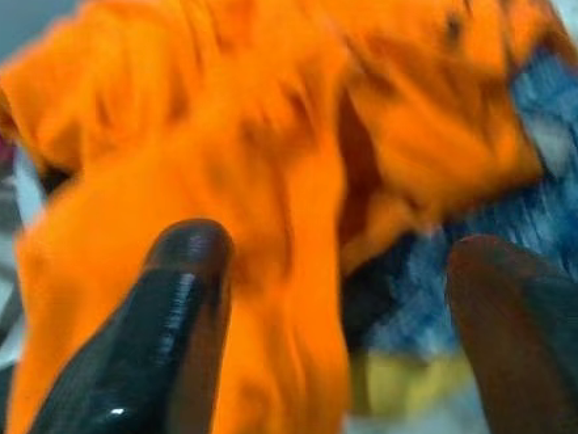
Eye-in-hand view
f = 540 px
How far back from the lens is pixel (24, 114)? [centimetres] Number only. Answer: 27.2
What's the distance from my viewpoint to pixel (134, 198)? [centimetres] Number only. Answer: 19.1
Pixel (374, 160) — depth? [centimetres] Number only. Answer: 21.8
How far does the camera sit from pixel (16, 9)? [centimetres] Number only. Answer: 37.1
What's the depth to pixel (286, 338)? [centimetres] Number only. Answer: 17.2
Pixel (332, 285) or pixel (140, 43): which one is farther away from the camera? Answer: pixel (140, 43)
